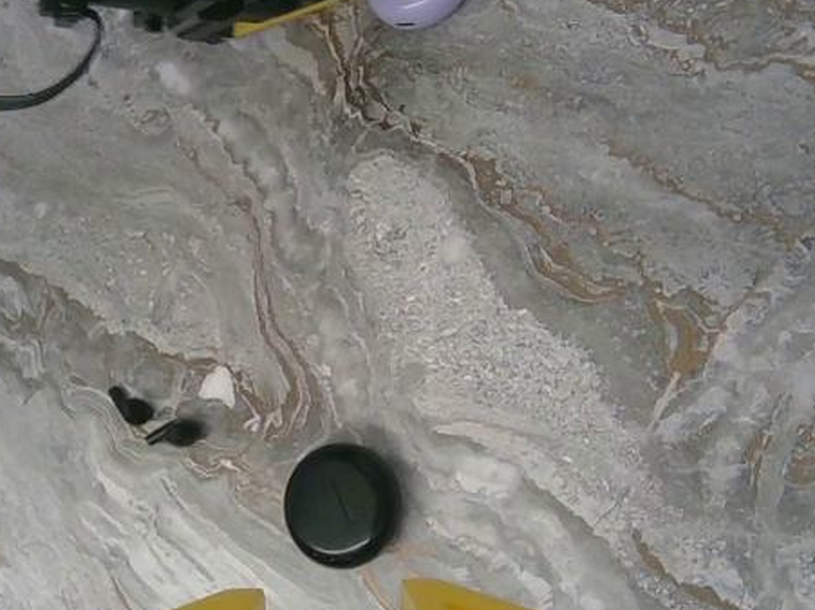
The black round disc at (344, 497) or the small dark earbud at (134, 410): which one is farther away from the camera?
small dark earbud
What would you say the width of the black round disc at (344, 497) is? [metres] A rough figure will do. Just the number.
0.05
